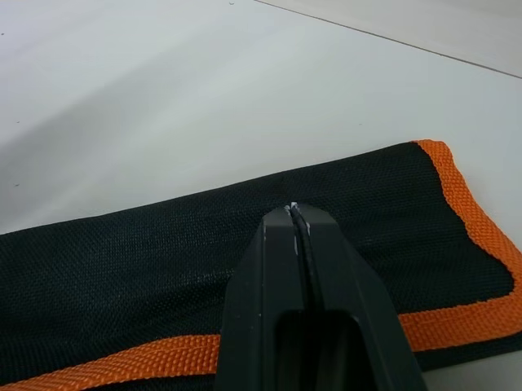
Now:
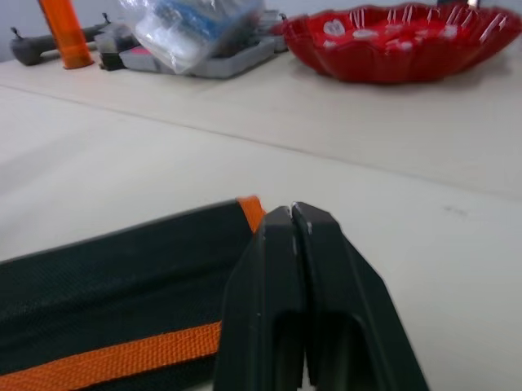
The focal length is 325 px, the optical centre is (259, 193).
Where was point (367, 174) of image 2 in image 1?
out of view
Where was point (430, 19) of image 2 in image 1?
out of view
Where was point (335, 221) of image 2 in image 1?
on the gripper
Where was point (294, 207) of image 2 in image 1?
on the gripper
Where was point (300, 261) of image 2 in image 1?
on the gripper
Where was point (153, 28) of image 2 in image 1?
out of view
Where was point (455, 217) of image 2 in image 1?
out of view
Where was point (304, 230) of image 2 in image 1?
on the gripper
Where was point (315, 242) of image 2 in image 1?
on the gripper
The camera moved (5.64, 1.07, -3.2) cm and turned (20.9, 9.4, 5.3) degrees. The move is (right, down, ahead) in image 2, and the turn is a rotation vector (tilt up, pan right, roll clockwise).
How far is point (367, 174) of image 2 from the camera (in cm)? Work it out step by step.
Same point in image 1: out of view, so can't triangulate
Depth by eye ≈ 20.3 cm
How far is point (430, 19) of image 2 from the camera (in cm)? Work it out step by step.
Same point in image 1: out of view, so can't triangulate
Depth by eye ≈ 42.8 cm
